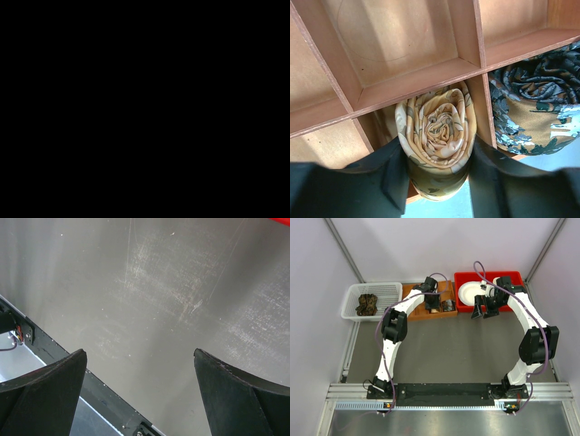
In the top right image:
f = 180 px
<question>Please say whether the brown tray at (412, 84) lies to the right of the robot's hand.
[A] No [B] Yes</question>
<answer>A</answer>
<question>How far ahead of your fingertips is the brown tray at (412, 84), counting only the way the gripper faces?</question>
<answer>0.007 m.</answer>
